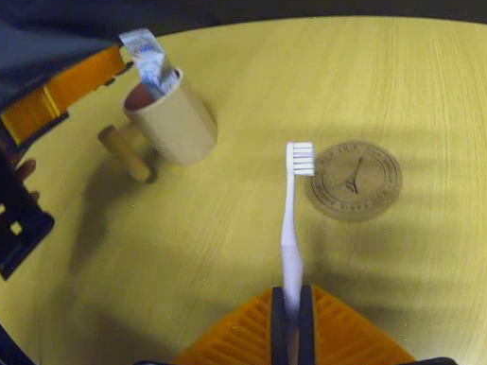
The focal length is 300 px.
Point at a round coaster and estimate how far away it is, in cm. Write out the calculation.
Position in the image: (356, 181)
Edge pixels: (310, 180), (401, 180)
Apparent span = 401 − 310 = 91 px
Real span ≈ 8.9 cm
Distance from the camera = focal length × real span ÷ apparent span = 300 × 8.9 ÷ 91 = 29.3 cm
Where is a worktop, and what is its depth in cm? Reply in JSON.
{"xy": [477, 237], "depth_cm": 21.3}
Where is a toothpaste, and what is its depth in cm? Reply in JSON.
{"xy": [146, 62], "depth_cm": 26.5}
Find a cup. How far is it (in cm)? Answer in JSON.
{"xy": [174, 119], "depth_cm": 30.5}
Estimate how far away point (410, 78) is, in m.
0.356
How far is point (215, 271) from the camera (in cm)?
26.1
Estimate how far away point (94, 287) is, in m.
0.276
